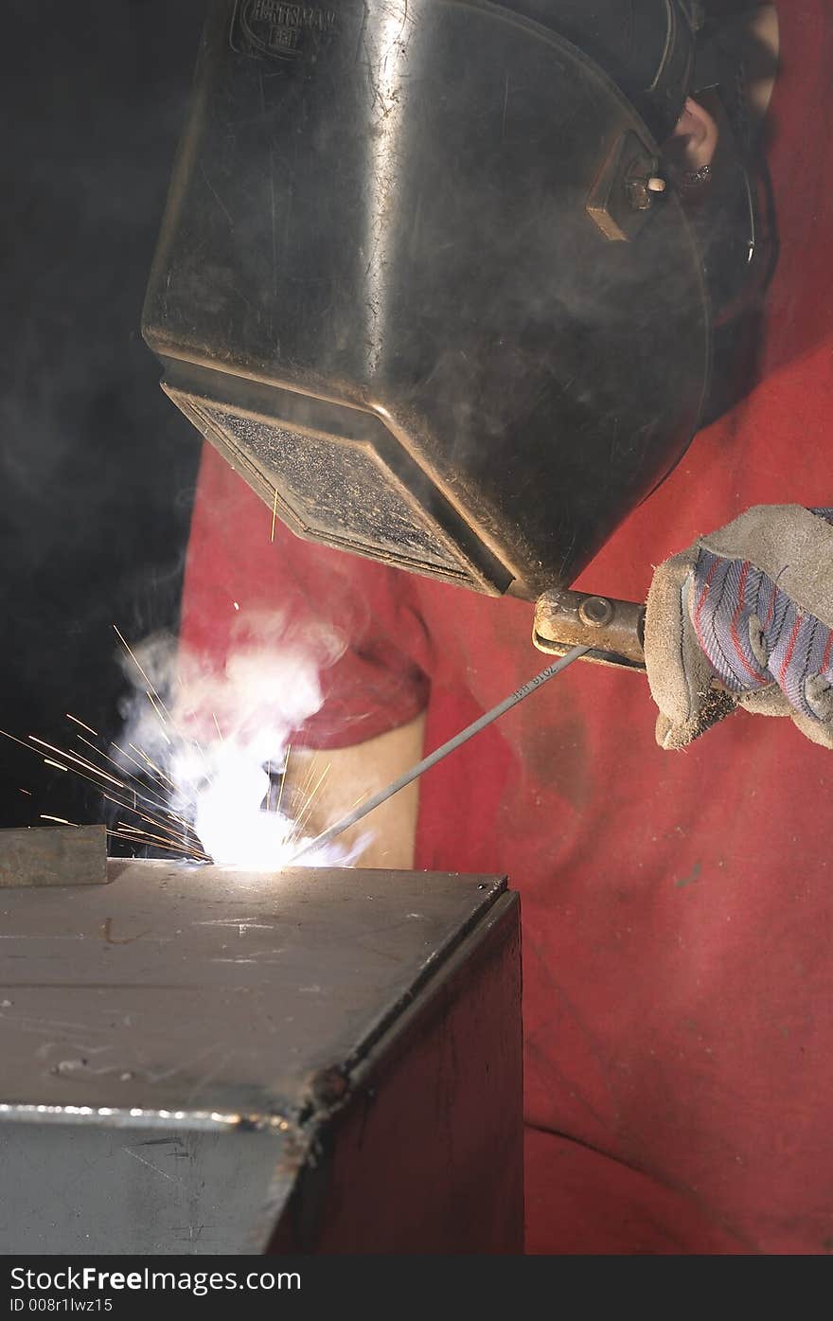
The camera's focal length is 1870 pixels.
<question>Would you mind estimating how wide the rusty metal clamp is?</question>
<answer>Probably around 3.7 cm.</answer>
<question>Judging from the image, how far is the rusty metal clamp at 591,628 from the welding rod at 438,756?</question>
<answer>14.8 cm</answer>
